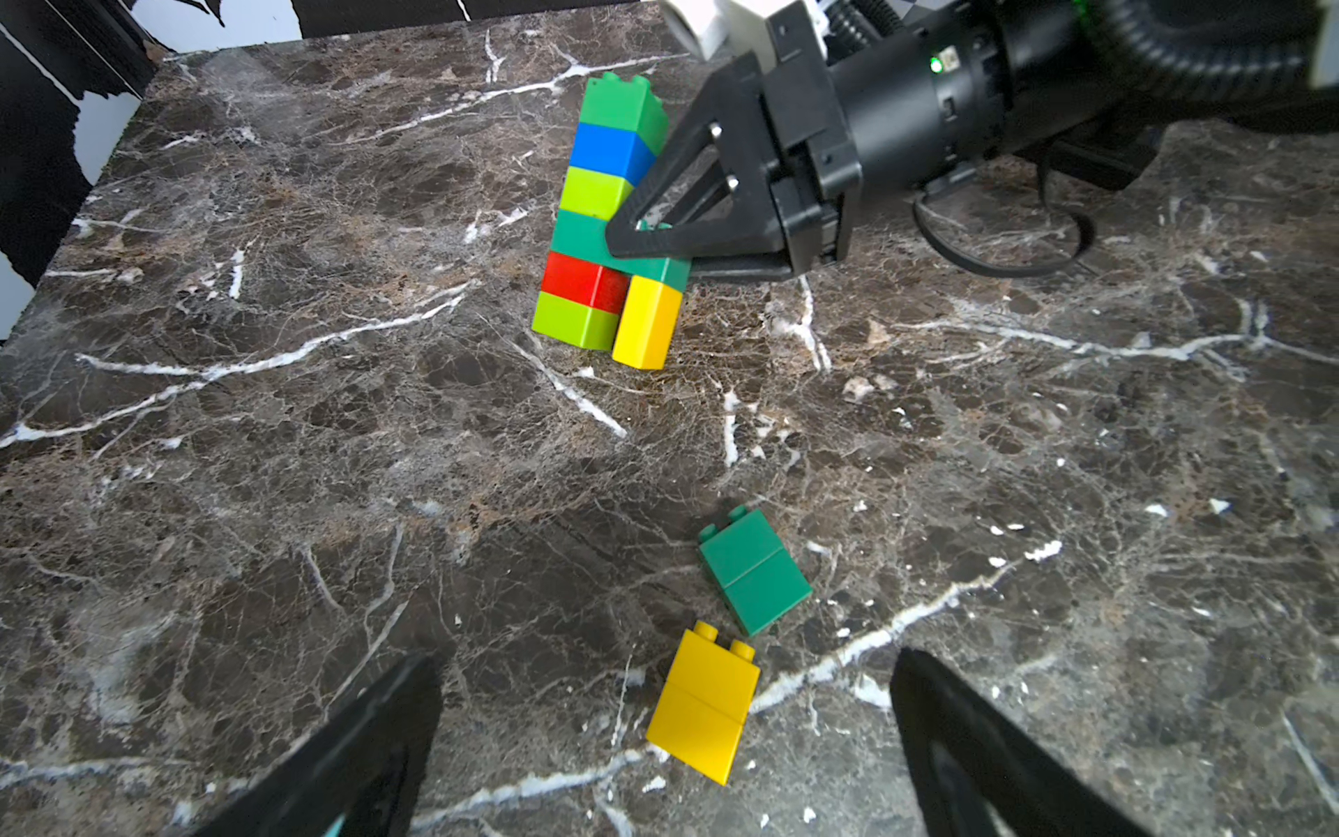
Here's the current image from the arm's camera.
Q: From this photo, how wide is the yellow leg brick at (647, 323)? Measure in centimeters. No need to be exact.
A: Approximately 3 centimeters.
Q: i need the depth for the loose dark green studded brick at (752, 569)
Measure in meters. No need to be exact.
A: Approximately 0.20 meters.
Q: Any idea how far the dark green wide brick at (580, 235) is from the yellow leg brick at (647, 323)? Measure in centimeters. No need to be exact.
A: Approximately 5 centimeters.
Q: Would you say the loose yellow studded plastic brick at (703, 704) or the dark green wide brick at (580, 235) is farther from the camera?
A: The dark green wide brick.
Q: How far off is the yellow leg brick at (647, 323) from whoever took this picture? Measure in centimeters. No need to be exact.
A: Approximately 23 centimeters.
